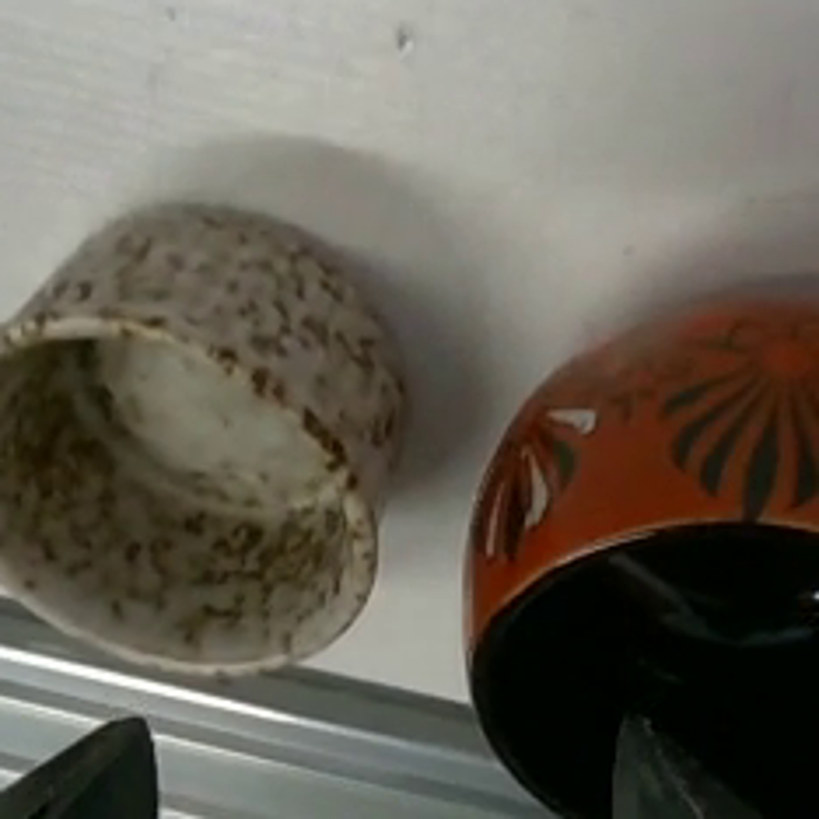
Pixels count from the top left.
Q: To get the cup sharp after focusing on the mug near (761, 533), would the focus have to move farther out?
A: yes
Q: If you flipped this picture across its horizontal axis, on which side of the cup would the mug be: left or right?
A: right
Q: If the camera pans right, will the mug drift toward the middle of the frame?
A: yes
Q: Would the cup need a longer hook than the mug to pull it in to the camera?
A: yes
